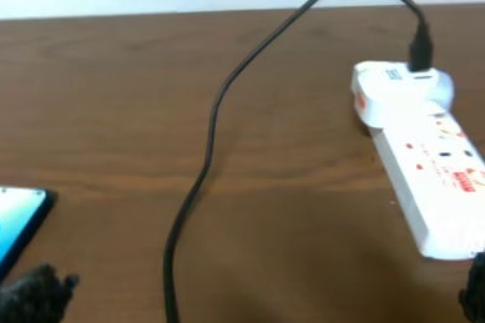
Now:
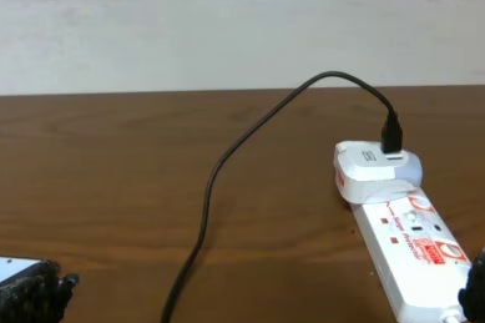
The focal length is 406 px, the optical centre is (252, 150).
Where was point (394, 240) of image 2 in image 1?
[419, 166]
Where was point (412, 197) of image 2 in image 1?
[440, 121]
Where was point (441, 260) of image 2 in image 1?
[472, 187]
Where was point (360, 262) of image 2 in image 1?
[380, 190]
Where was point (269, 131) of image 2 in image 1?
[281, 54]
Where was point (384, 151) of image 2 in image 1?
[411, 70]
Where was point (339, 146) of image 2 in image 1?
[358, 67]
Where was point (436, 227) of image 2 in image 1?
[467, 153]
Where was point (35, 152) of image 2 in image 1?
[29, 79]
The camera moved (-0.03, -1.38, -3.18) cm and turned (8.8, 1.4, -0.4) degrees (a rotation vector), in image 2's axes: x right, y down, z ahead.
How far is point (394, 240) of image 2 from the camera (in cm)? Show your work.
Match in image 1: (419, 166)
Lens distortion: small
With the camera's turn undone = (419, 166) rotated by (-8.8, -1.4, 0.4) degrees = (410, 230)
Shift in x = 410 − 394 = 16 px
Pixels from centre = 410 − 252 = 158 px
Depth = (focal length × move right − pixels from centre × move ahead) / shift = (406 × (-0.03) − 158 × (-3.18)) / 16 = (-12.18 − (-502.44)) / 16 = 490.26 / 16 = 30.6 cm
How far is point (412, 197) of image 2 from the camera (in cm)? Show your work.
Match in image 1: (440, 121)
Lens distortion: small
With the camera's turn undone = (440, 121) rotated by (-8.8, -1.4, 0.4) degrees = (428, 185)
Shift in x = 428 − 412 = 16 px
Pixels from centre = 428 − 252 = 176 px
Depth = (focal length × move right − pixels from centre × move ahead) / shift = (406 × (-0.03) − 176 × (-3.18)) / 16 = (-12.18 − (-559.68)) / 16 = 547.5 / 16 = 34.2 cm
